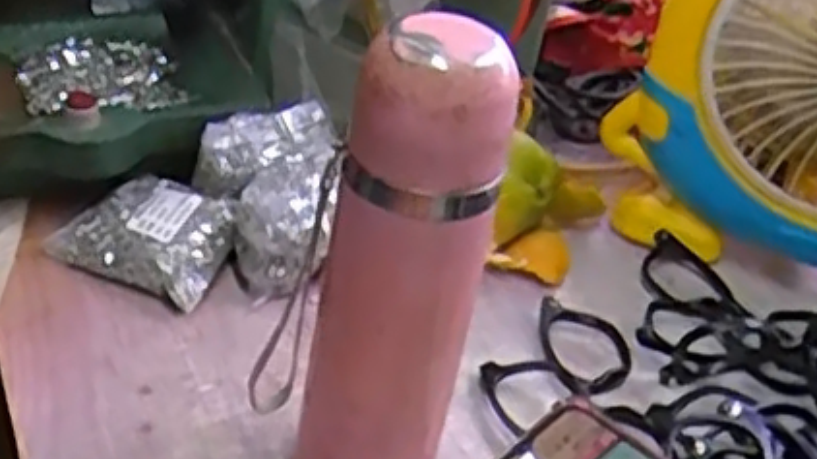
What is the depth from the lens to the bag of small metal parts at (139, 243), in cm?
65.8
